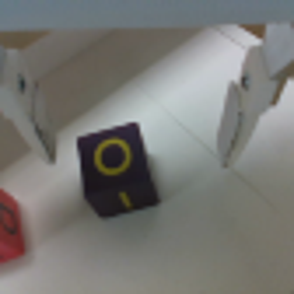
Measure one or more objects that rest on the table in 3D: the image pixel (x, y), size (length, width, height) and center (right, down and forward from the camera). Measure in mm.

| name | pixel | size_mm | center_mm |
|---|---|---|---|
| dark purple cube | [113, 162] | [36, 35, 36] | [-15, 14, 203] |

